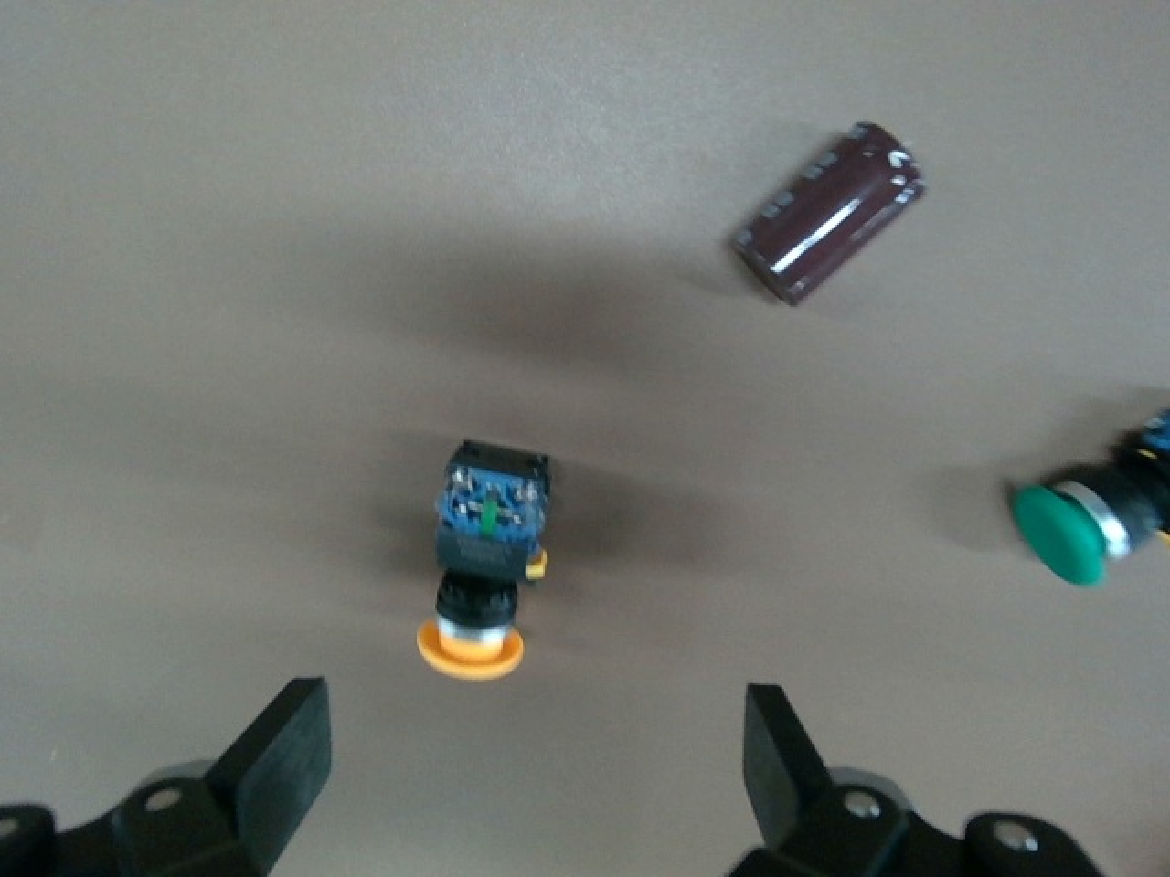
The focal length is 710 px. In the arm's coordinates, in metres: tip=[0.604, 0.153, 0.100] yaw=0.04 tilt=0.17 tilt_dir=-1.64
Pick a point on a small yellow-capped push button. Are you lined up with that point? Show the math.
Small yellow-capped push button: at (485, 552)
Spot straight below the gripper: (562, 519)
Error right in the picture ~ -0.025 m
Error up in the picture ~ 0.001 m
Picture right, in the arm's axes = (cos(yaw), sin(yaw)) = (cos(0.04), sin(0.04)) = (0.999, 0.040)
Picture up, in the arm's axes = (-sin(yaw), cos(yaw)) = (-0.040, 0.999)
Move = error right * picture right + error up * picture up = -0.025 * (0.999, 0.040) + 0.001 * (-0.040, 0.999) = (-0.025, 0.000) m
Goal = tip + move = (0.604, 0.153) + (-0.025, 0.000) = (0.579, 0.153) m
Length of the move = sqrt((-0.025)**2 + 0.000**2) = 0.025 m
Lined up (within 0.02 m)? 0.025 >= 0.02, so no
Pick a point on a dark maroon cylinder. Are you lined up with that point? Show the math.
Dark maroon cylinder: at (834, 209)
Spot straight below the gripper: (562, 519)
Error right in the picture ~ 0.084 m
Error up in the picture ~ 0.111 m
Picture right, in the arm's axes = (cos(yaw), sin(yaw)) = (cos(0.04), sin(0.04)) = (0.999, 0.040)
Picture up, in the arm's axes = (-sin(yaw), cos(yaw)) = (-0.040, 0.999)
Move = error right * picture right + error up * picture up = 0.084 * (0.999, 0.040) + 0.111 * (-0.040, 0.999) = (0.079, 0.114) m
Goal = tip + move = (0.604, 0.153) + (0.079, 0.114) = (0.683, 0.267) m
Length of the move = sqrt(0.079**2 + 0.114**2) = 0.139 m
Lined up (within 0.02 m)? 0.139 >= 0.02, so no
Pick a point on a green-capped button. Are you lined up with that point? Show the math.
Green-capped button: at (1079, 521)
Spot straight below the gripper: (562, 519)
Error right in the picture ~ 0.176 m
Error up in the picture ~ 0.009 m
Picture right, in the arm's axes = (cos(yaw), sin(yaw)) = (cos(0.04), sin(0.04)) = (0.999, 0.040)
Picture up, in the arm's axes = (-sin(yaw), cos(yaw)) = (-0.040, 0.999)
Move = error right * picture right + error up * picture up = 0.176 * (0.999, 0.040) + 0.009 * (-0.040, 0.999) = (0.175, 0.016) m
Goal = tip + move = (0.604, 0.153) + (0.175, 0.016) = (0.779, 0.169) m
Length of the move = sqrt(0.175**2 + 0.016**2) = 0.176 m
Lined up (within 0.02 m)? 0.176 >= 0.02, so no
